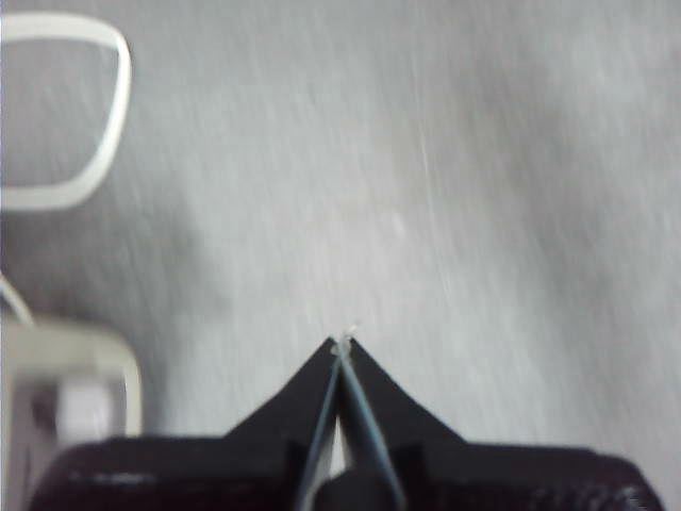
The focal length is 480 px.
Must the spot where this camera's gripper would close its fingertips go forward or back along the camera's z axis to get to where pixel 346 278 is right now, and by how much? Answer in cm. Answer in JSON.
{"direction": "forward", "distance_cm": 24.8}

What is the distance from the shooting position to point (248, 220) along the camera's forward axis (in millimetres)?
395

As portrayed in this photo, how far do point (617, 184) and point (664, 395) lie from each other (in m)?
0.16

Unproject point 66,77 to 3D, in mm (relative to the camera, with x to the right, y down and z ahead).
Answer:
(-252, -158, 430)

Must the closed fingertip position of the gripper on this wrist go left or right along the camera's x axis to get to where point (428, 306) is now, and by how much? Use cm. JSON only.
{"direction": "right", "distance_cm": 6.2}

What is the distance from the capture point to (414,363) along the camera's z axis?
366mm

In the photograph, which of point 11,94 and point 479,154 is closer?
point 479,154

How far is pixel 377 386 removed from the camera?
0.10 meters

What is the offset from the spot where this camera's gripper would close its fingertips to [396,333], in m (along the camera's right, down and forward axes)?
(0.037, 0.036, 0.237)

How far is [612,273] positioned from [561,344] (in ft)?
0.23

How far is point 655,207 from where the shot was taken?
0.38 meters

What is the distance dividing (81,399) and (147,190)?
0.674ft

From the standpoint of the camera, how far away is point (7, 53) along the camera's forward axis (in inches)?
17.25

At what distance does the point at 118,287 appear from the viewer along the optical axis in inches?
15.19

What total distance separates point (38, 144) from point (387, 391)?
0.44m

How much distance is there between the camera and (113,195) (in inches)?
15.87

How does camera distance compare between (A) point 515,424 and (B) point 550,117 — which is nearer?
(A) point 515,424

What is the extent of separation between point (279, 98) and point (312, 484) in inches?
15.03

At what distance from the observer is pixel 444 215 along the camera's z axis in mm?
389

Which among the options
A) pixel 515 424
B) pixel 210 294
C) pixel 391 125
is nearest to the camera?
pixel 515 424

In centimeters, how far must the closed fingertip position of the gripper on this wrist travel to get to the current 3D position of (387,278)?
24.9

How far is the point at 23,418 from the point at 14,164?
0.29 meters

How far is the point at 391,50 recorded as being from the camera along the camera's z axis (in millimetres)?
422

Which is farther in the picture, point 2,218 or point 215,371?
point 2,218

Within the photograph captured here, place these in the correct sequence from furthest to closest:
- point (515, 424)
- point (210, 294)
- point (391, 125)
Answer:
point (391, 125) → point (210, 294) → point (515, 424)

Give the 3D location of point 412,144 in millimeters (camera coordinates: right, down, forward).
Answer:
(53, -92, 403)

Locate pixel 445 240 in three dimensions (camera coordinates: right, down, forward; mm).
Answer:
(78, -11, 385)
